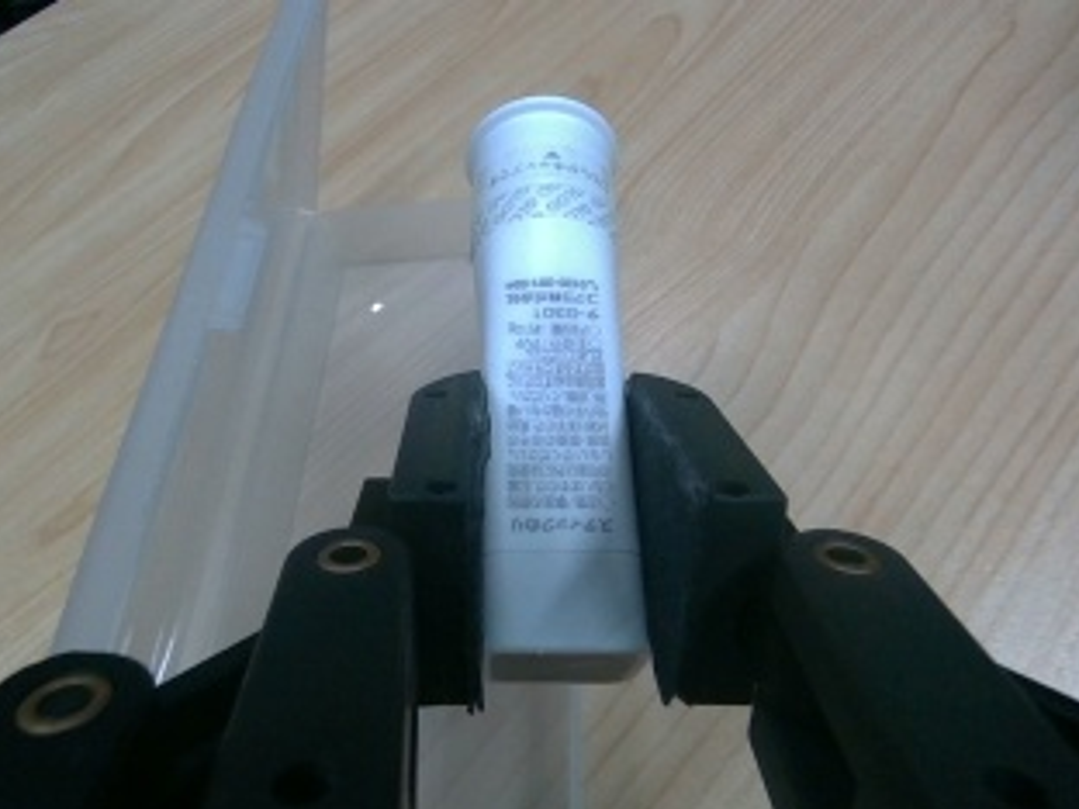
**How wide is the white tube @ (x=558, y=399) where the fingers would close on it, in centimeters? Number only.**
1.8

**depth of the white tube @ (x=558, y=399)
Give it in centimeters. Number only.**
9.9

